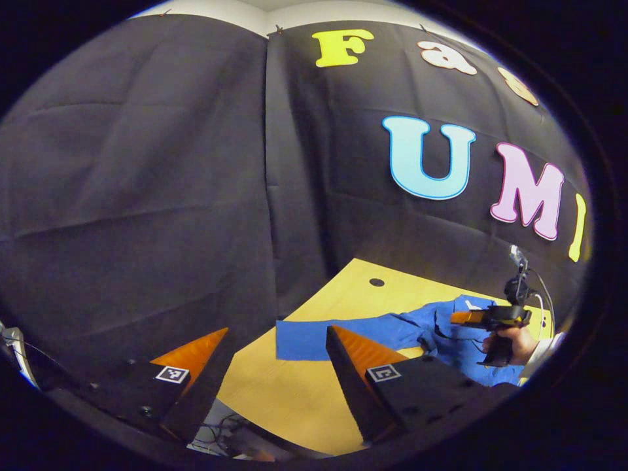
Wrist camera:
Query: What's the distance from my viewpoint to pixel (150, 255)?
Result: 0.482 m
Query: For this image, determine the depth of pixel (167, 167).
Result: 0.464 m
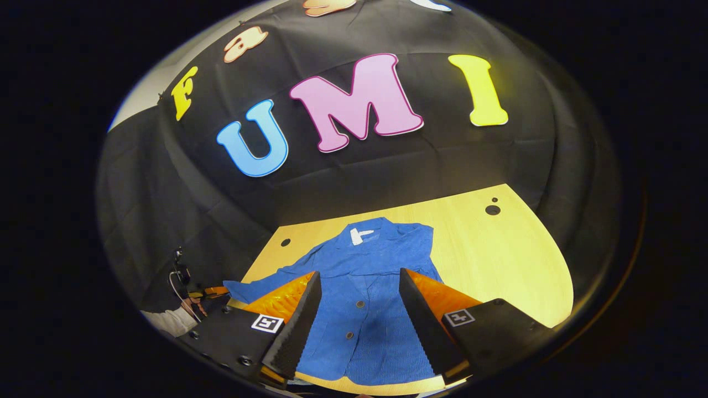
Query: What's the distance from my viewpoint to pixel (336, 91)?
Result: 0.429 m
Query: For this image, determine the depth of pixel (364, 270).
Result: 0.479 m
